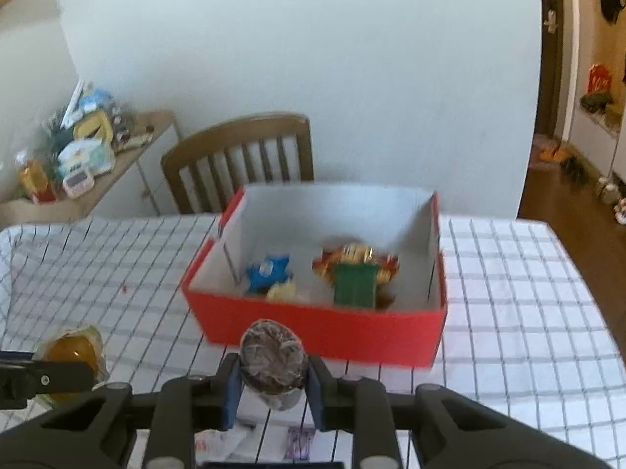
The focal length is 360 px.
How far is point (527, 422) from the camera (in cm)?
30.2
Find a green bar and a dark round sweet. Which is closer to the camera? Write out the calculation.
Green bar: pixel (355, 283), depth ≈ 40.1 cm
Dark round sweet: pixel (273, 360), depth ≈ 13.7 cm
Compare the depths: 13.7 < 40.1
Answer: dark round sweet
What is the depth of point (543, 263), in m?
0.45
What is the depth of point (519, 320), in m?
0.40
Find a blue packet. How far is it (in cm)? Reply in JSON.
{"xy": [267, 271], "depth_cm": 47.6}
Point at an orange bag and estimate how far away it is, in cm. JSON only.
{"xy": [350, 254], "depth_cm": 43.7}
